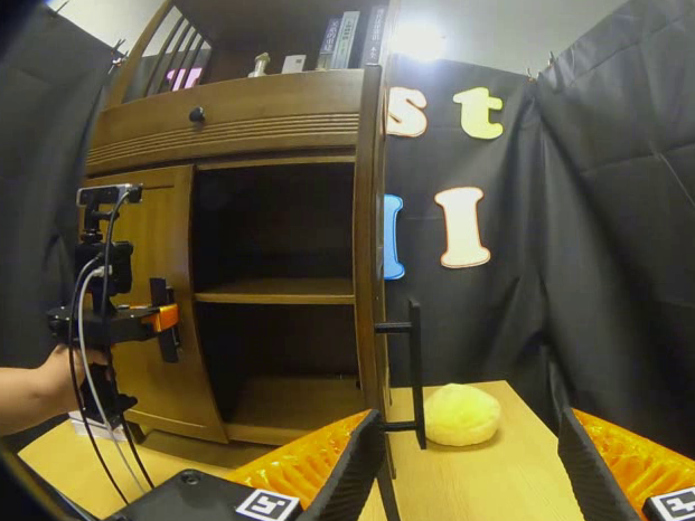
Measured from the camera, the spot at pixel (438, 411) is 67.7 cm away.
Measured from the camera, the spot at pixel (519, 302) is 125.7 cm away.
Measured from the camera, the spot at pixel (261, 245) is 89.9 cm away.
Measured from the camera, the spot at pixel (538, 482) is 46.2 cm away.
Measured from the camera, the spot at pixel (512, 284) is 128.4 cm away.
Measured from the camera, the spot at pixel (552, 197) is 108.5 cm away.
